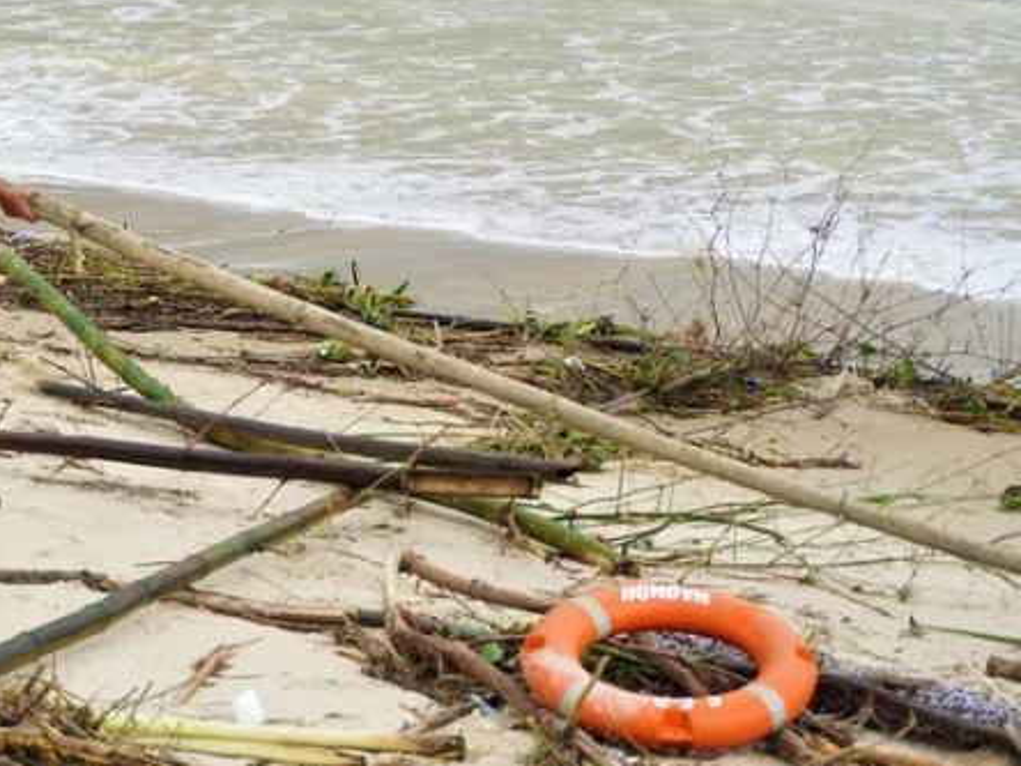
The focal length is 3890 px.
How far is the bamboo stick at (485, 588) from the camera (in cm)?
877.5
